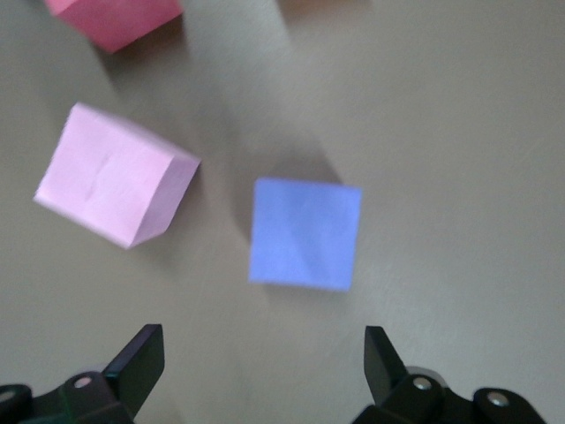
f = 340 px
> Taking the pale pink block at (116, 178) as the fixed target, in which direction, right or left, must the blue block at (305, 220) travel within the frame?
left
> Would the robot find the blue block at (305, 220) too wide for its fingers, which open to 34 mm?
yes
